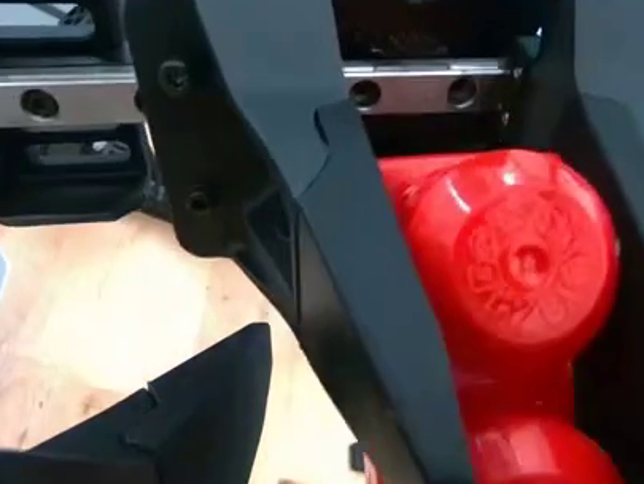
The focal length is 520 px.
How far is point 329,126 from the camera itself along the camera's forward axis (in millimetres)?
69

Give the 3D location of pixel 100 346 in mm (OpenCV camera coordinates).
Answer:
(-188, 89, 447)

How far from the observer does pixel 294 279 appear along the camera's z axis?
73 millimetres

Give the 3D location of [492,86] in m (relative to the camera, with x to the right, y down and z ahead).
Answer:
(0.036, -0.033, 0.107)

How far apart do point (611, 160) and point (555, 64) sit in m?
0.023

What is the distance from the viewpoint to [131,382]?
438 mm

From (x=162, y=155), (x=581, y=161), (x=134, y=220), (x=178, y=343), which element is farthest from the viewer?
(x=134, y=220)

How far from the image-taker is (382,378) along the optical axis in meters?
0.051

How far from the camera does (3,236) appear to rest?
0.470m

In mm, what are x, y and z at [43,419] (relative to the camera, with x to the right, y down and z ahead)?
(-206, 132, 390)

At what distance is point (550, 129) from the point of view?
0.271 ft

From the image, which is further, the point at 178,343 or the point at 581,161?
the point at 178,343

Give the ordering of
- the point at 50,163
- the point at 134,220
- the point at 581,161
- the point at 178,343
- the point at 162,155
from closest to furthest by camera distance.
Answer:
the point at 581,161, the point at 162,155, the point at 50,163, the point at 178,343, the point at 134,220

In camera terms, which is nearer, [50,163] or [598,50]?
[598,50]

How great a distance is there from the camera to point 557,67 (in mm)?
81

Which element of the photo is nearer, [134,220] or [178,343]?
[178,343]

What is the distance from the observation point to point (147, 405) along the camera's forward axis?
0.231 ft

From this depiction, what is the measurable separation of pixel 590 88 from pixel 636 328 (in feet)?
0.121

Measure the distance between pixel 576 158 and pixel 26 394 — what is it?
431 mm

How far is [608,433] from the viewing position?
2.92 inches

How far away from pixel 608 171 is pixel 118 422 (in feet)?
0.236

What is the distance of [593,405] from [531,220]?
0.113ft
